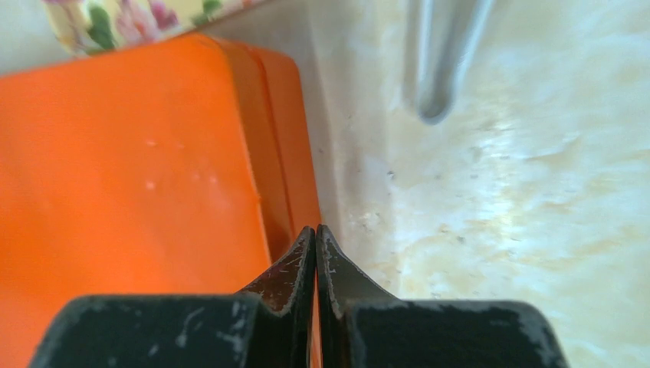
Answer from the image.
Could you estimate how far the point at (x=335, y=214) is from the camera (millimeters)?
About 209 mm.
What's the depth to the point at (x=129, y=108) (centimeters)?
It's 13.1 cm away.
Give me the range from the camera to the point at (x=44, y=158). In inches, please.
Roughly 6.0 in.
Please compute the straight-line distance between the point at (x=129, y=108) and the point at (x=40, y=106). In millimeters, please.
They're about 49 mm apart.
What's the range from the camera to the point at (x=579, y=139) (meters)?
About 0.168 m.
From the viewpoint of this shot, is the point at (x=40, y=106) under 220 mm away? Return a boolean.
true
